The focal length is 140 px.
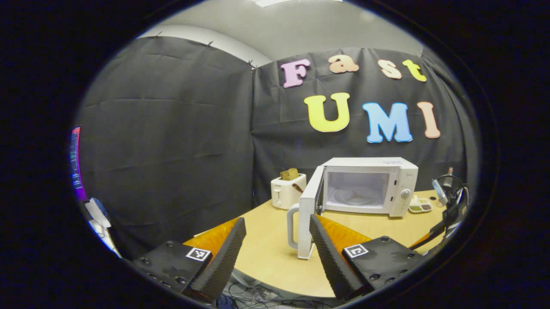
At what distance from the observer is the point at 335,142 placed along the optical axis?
92.0 cm

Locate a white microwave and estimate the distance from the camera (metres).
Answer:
(389, 182), 0.414 metres

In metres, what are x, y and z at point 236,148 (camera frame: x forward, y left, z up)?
(1.065, 0.304, 0.086)

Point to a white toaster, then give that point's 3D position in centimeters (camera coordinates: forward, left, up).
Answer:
(286,191), at (67.3, -6.2, -19.3)

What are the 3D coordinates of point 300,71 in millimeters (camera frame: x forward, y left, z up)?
(1010, -243, 900)

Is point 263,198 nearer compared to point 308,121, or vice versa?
point 308,121

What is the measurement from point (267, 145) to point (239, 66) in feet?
3.329

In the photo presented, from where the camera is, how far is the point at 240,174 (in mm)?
1075

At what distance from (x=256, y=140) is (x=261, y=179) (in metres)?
0.395

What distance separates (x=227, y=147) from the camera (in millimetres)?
994

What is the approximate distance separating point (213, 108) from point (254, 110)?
435mm

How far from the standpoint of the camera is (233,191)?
101.5cm

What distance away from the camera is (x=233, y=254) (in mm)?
82

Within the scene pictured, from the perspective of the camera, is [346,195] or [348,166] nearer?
[348,166]

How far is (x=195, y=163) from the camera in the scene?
78.7 centimetres

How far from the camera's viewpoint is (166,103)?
0.599m

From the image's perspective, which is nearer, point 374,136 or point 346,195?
point 346,195

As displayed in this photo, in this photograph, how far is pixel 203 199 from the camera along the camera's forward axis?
31.66 inches

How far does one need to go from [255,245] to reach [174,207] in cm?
60.0
